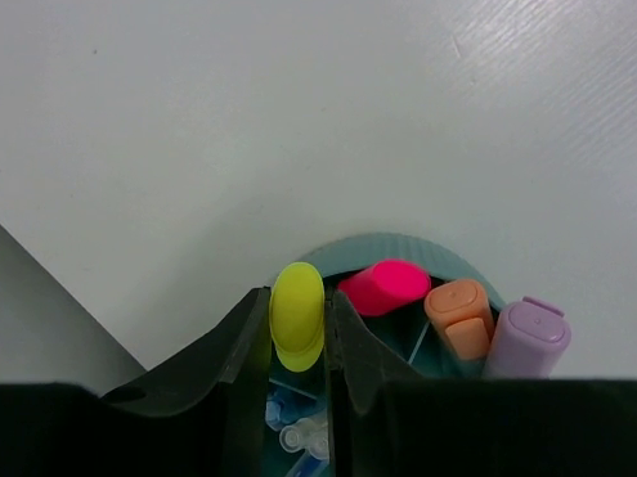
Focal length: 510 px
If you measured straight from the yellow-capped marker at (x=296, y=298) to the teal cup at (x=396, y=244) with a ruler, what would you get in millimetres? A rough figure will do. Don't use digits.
One hundred twenty-seven millimetres
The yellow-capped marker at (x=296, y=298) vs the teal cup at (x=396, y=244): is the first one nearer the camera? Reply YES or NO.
YES
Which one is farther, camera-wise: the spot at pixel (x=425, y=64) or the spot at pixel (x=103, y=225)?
The spot at pixel (x=103, y=225)
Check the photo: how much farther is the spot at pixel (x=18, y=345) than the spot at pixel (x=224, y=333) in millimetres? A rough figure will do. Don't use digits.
Two hundred seventy-five millimetres
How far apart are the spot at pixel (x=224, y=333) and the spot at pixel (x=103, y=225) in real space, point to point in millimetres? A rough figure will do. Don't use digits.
Two hundred fifty-one millimetres
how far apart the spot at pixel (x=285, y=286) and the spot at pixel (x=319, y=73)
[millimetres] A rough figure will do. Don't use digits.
One hundred seventy-three millimetres
